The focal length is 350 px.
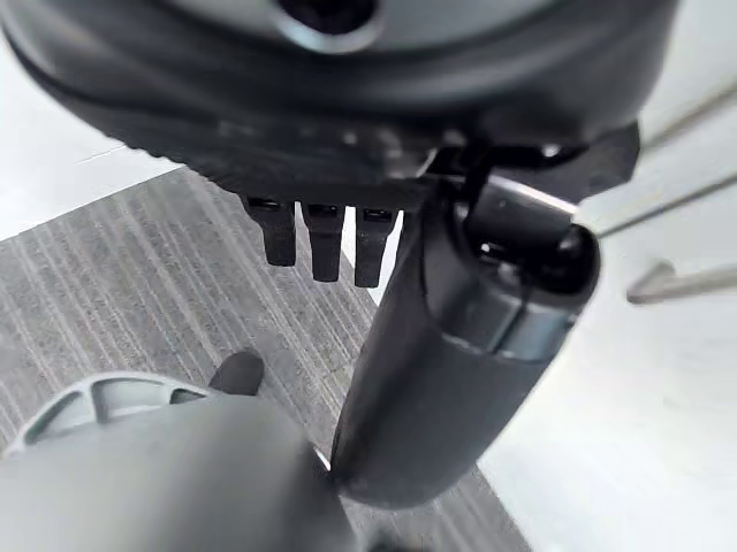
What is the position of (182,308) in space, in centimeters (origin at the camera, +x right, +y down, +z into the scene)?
(-33.1, 3.3, 57.4)

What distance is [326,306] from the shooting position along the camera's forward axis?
63.3 cm

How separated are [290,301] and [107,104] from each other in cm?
58.6

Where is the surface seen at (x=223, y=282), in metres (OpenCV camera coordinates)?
(-0.274, -0.011, 0.597)

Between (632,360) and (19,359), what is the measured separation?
2.476ft

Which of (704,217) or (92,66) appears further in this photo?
(704,217)

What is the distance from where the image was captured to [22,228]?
0.533 meters

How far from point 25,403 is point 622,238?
2.446 ft

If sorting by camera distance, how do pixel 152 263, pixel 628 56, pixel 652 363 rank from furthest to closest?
pixel 152 263
pixel 652 363
pixel 628 56

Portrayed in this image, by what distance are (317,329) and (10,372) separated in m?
0.446

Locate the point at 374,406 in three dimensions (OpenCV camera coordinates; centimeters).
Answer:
(-0.2, 2.5, 7.3)

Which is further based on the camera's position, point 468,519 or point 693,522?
point 468,519

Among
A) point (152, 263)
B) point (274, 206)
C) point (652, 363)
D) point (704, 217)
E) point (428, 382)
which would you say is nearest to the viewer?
point (428, 382)

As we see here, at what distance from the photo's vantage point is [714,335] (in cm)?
16.6

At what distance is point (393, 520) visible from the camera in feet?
1.956

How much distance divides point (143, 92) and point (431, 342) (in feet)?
0.179

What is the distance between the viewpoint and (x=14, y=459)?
0.124 meters

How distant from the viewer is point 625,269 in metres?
0.186

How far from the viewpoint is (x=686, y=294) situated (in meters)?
0.142

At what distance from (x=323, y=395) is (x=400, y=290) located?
58.2cm

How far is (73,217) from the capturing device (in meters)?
0.557

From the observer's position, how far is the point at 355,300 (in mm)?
648

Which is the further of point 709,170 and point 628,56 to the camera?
point 709,170
